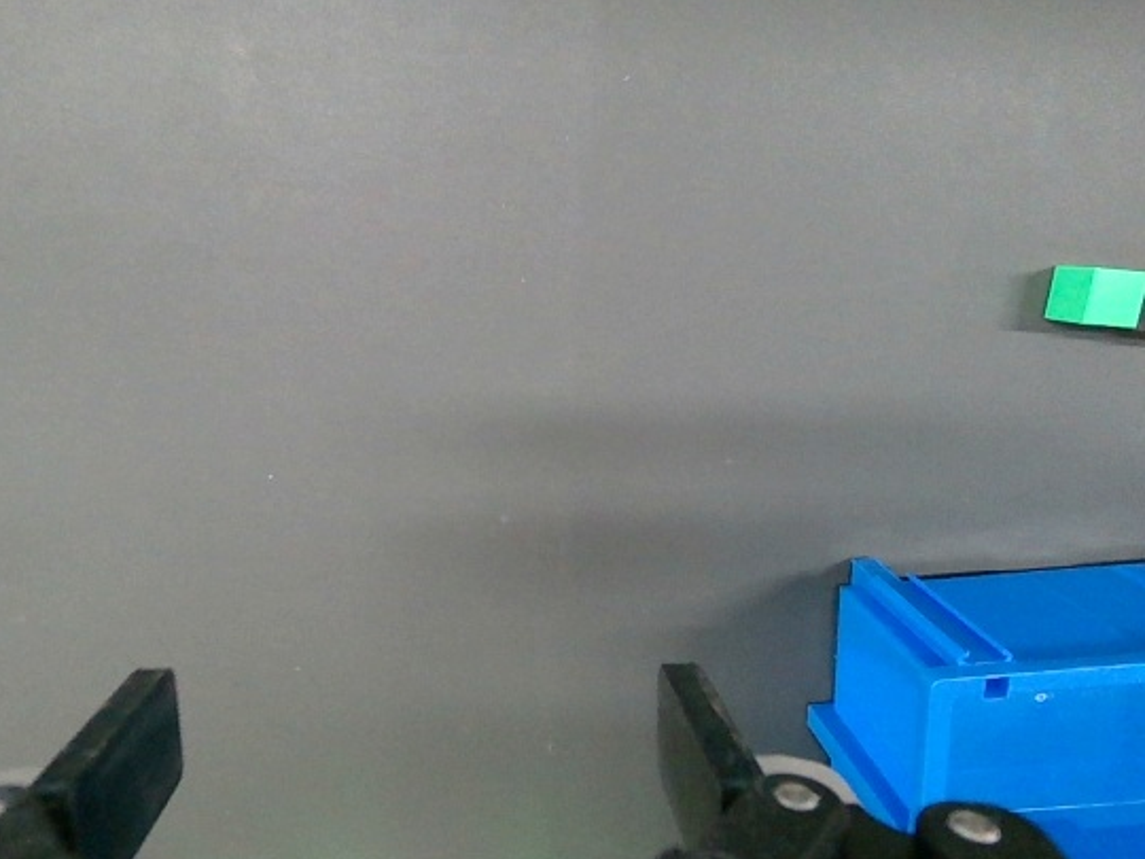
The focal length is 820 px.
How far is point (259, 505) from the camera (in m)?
0.56
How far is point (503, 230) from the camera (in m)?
0.52
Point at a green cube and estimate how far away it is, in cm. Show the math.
Pixel: (1095, 297)
Edges: (1092, 328), (1097, 267)
Span in pixels = sqrt((1097 - 1092)**2 + (328 - 267)**2) = 61 px
Actual span ~ 3.8 cm
Depth = focal length * actual span / span in pixels = 820 * 3.8 / 61 = 51.1 cm
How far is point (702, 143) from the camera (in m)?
0.51
